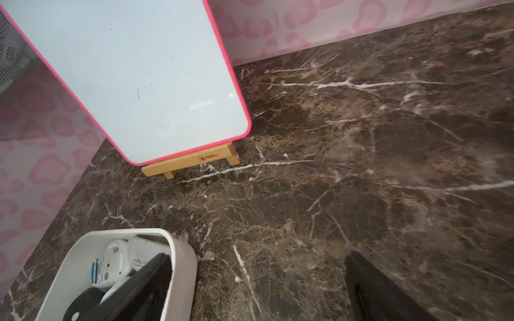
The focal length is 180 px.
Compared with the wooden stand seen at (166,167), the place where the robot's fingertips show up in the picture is lower.
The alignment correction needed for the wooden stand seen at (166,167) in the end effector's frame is 16.7cm left and 7.3cm down.
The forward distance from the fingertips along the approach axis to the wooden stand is 23.1cm.
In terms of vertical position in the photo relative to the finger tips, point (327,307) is further down.
